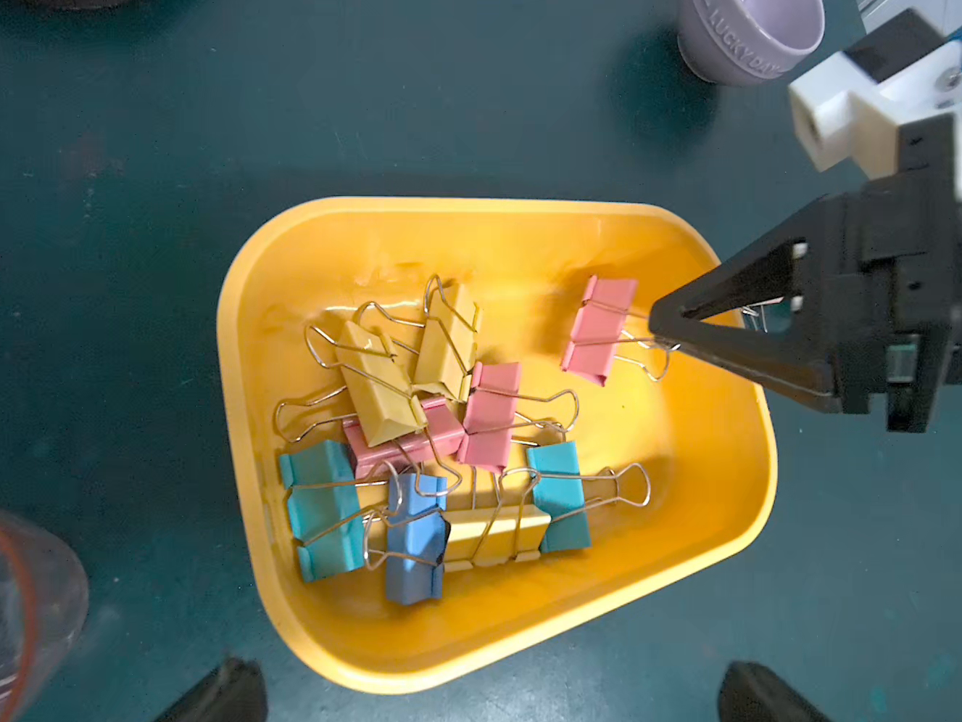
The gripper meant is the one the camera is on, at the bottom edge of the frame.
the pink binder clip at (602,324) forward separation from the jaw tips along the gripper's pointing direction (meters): 0.194
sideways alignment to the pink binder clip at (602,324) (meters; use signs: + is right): 0.059
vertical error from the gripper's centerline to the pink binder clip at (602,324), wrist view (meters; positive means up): 0.009
